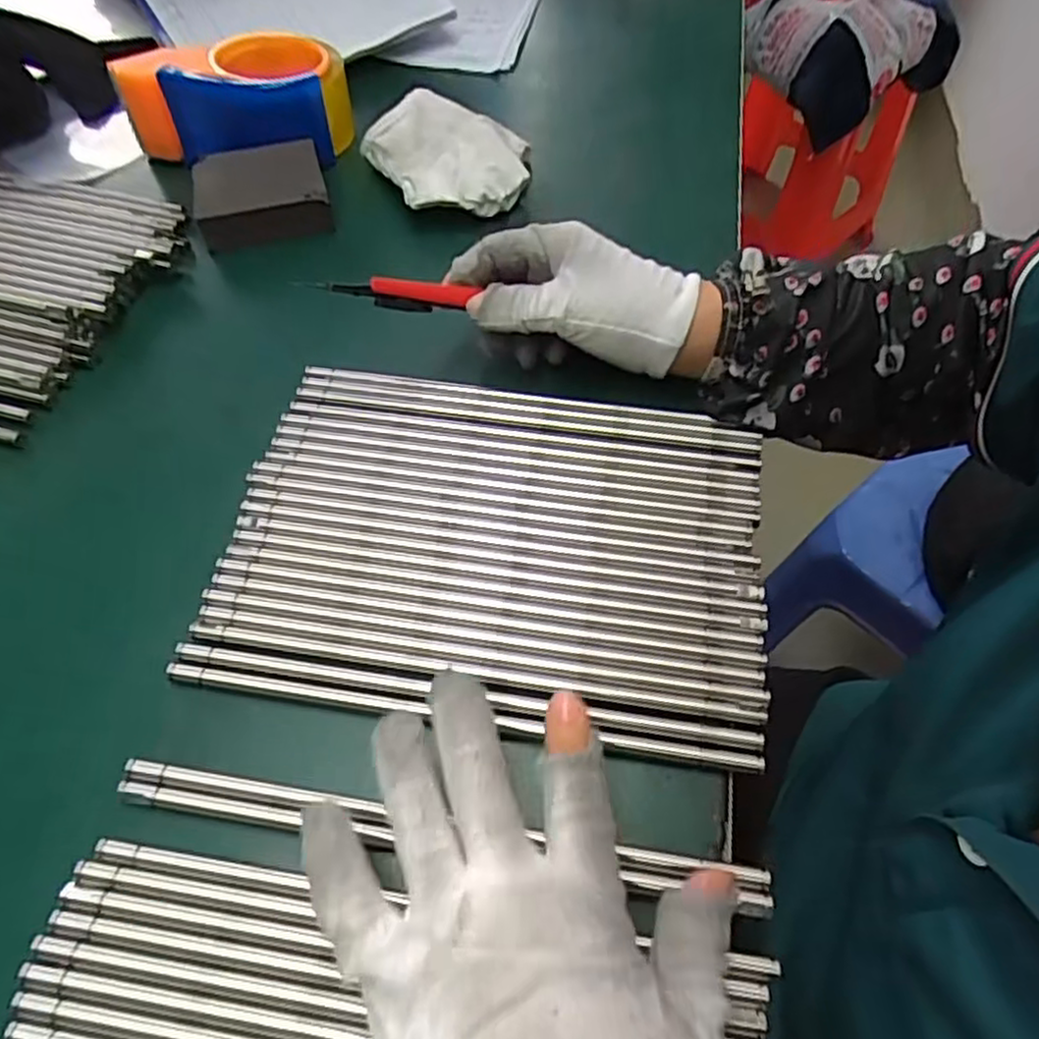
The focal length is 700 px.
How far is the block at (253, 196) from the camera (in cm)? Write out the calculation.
Edges: (192, 209), (325, 181)
Actual size: about 8.9 cm
Size in pixels = sqrt((325 - 192)^2 + (209 - 181)^2) = 136 px
Depth = focal length * actual size / size in pixels = 700 * 8.9 / 136 = 45.8 cm
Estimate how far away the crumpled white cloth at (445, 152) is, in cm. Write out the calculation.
Edges: (369, 127), (520, 196)
Actual size: about 11.2 cm
Size in pixels = sqrt((520 - 369)^2 + (196 - 127)^2) = 166 px
Depth = focal length * actual size / size in pixels = 700 * 11.2 / 166 = 47.2 cm
